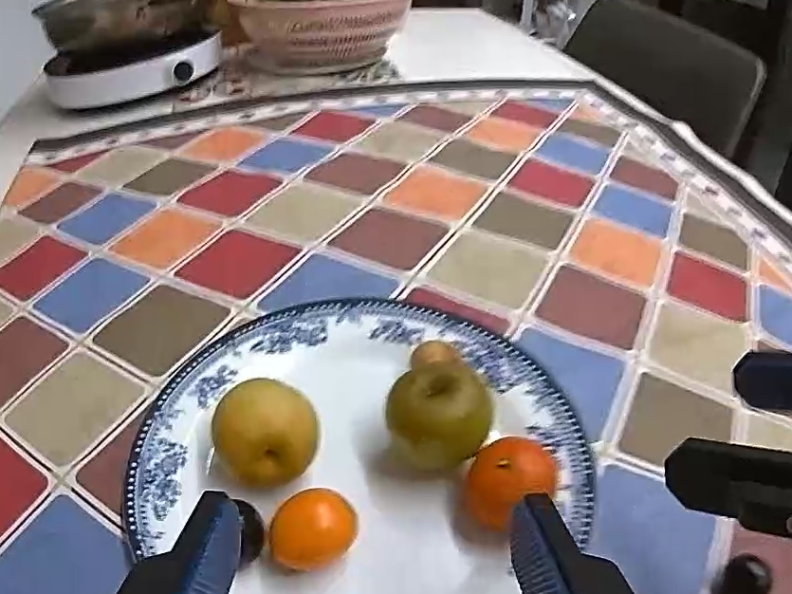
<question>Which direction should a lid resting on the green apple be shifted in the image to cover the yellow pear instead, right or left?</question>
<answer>Left</answer>
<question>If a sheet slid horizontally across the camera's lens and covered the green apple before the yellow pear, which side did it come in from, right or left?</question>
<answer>Right</answer>
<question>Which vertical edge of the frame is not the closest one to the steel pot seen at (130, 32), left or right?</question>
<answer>Right</answer>
